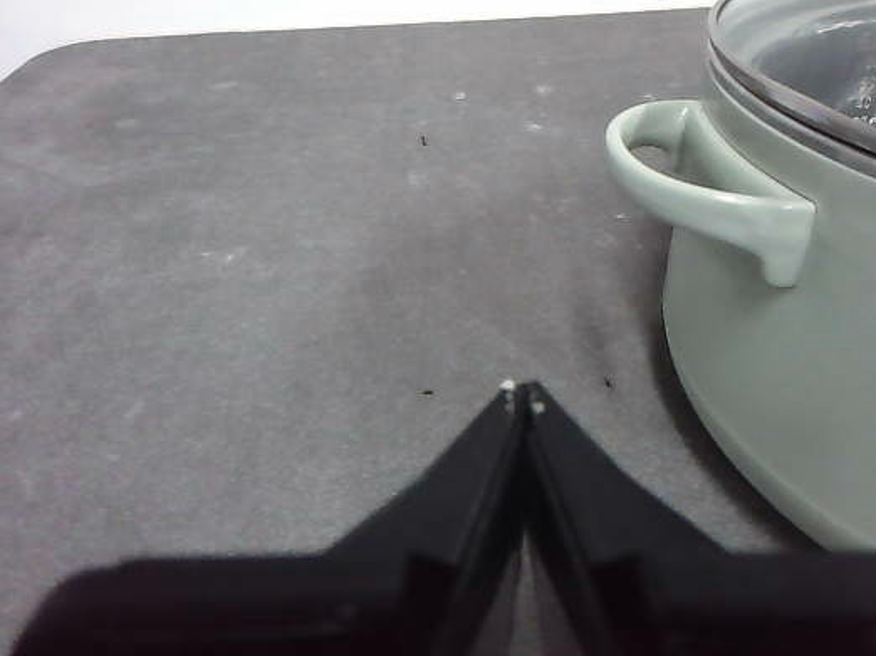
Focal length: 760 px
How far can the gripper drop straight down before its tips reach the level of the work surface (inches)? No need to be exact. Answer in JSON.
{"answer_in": 4}

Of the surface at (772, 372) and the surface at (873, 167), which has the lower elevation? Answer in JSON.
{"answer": "surface at (772, 372)"}

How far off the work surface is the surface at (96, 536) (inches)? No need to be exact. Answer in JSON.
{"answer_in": 0}

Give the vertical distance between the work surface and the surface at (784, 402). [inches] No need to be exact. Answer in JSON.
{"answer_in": 2}

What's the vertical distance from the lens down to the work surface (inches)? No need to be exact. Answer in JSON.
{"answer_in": 8}

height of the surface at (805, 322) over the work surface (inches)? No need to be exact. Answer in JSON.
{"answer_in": 3}

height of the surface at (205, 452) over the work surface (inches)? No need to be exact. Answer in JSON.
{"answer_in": 0}

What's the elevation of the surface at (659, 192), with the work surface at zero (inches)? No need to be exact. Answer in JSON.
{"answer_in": 5}

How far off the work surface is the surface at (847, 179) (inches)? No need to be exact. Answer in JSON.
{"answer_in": 5}

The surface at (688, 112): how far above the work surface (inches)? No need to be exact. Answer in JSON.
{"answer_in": 4}

